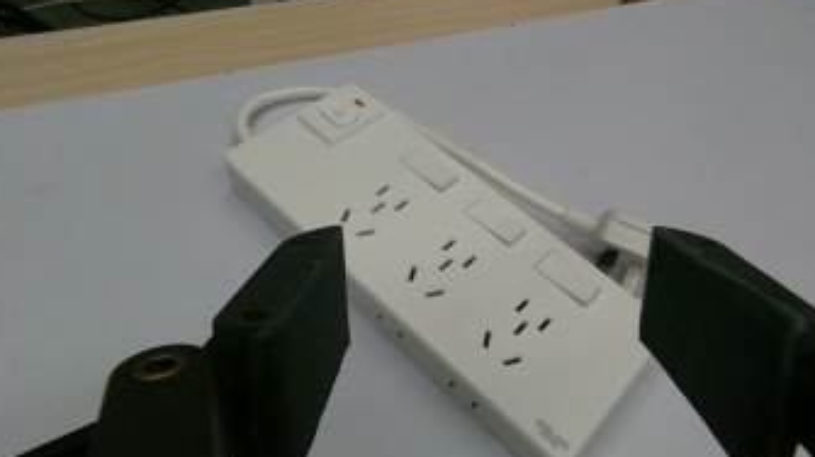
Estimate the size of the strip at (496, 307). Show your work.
True span: about 21.5 cm
Opposite edges: (282, 120), (612, 408)
Span in the image = sqrt((612 - 282)^2 + (408 - 120)^2) = 438 px
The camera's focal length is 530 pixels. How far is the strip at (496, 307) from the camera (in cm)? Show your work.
Distance from the camera = focal length * true span / span in the image = 530 * 21.5 / 438 = 26.0 cm
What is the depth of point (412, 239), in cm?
24.8
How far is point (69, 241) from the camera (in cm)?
25.3
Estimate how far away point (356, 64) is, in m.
0.35
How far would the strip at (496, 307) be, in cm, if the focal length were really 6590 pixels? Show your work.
Distance from the camera = focal length * true span / span in the image = 6590 * 21.5 / 438 = 323.5 cm
